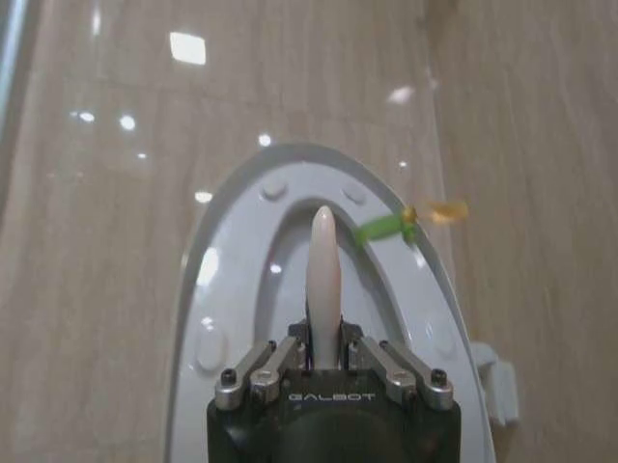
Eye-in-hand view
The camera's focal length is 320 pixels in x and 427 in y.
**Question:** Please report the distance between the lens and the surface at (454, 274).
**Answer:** 86.0 centimeters.

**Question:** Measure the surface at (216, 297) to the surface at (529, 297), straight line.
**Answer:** 65.1 centimeters.

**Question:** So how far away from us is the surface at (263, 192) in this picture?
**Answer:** 48.2 centimeters.

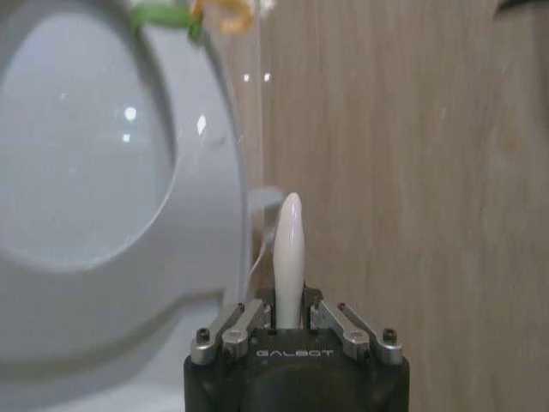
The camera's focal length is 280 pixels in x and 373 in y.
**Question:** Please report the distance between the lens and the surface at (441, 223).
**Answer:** 46.4 centimeters.

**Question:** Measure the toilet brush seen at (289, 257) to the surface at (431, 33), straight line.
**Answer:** 48.1 centimeters.

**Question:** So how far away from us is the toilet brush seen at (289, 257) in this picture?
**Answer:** 18.0 centimeters.

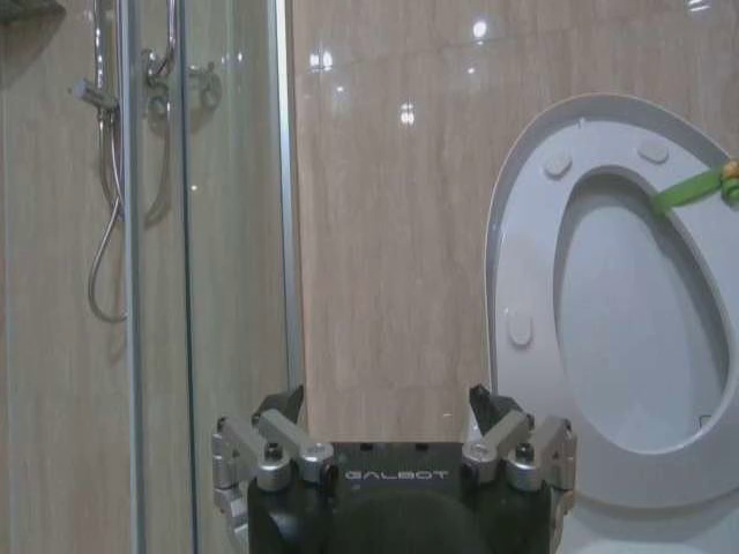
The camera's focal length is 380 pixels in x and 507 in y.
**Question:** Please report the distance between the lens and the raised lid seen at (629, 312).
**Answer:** 55.4 centimeters.

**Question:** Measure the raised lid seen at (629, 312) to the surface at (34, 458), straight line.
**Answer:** 143.0 centimeters.

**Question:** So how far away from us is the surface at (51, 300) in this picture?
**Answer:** 102.9 centimeters.

